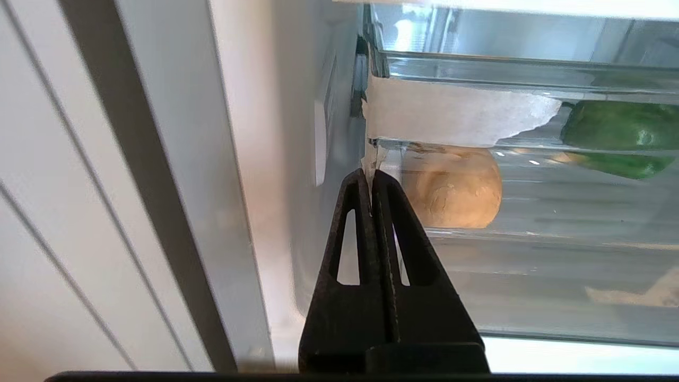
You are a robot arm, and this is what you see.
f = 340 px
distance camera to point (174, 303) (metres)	0.29
